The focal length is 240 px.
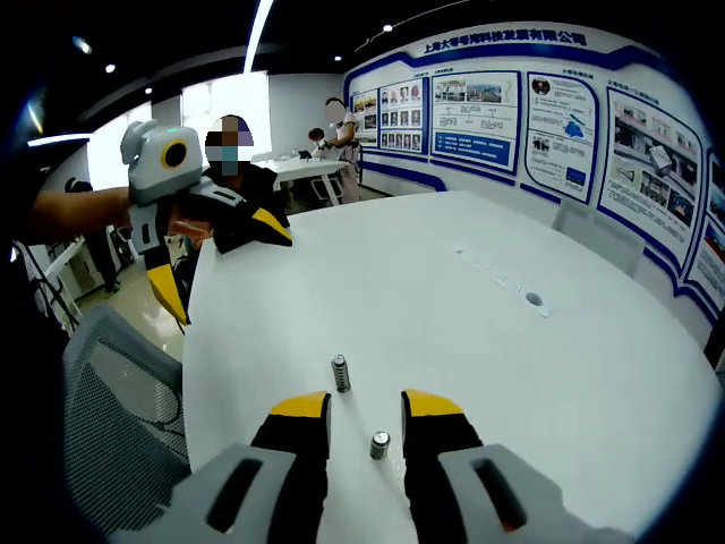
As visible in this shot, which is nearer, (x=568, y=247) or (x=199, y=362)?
(x=199, y=362)

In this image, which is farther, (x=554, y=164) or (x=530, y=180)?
(x=530, y=180)

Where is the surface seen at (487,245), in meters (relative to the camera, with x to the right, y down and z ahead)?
(0.322, -0.093, 0.576)

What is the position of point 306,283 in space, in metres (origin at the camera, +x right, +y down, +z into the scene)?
(-0.113, 0.007, 0.436)

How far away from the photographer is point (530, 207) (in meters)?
1.726

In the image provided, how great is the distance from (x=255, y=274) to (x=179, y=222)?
267mm

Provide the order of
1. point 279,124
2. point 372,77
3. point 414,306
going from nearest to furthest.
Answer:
point 414,306 → point 372,77 → point 279,124

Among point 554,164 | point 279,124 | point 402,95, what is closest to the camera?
point 554,164

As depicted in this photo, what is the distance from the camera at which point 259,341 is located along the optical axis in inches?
12.43

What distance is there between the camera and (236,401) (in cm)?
23.1

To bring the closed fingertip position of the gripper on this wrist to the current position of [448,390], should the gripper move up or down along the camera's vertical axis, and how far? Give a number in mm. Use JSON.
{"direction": "down", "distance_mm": 69}

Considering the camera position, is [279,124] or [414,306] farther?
[279,124]

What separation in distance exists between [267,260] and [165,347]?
1.427 meters

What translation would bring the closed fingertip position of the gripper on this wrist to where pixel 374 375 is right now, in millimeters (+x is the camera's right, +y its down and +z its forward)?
(5, 54, 149)

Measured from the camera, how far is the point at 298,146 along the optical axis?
3.895 m

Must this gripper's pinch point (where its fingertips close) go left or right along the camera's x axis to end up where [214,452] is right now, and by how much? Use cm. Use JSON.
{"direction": "left", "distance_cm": 17.1}

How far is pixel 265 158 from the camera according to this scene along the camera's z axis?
371.7 cm

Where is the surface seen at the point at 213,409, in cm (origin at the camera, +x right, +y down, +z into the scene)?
(-18.7, 15.8, 21.6)

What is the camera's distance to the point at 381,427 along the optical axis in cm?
21.7

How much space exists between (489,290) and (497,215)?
21.69 inches

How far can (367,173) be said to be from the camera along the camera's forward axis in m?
4.027

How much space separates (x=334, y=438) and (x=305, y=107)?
490.4 centimetres

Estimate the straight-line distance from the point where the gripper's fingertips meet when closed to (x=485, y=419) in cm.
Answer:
18.3

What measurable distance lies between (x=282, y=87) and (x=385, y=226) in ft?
14.726

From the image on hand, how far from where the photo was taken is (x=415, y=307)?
14.87 inches

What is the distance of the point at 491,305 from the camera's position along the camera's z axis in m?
0.376

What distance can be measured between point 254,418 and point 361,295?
261mm
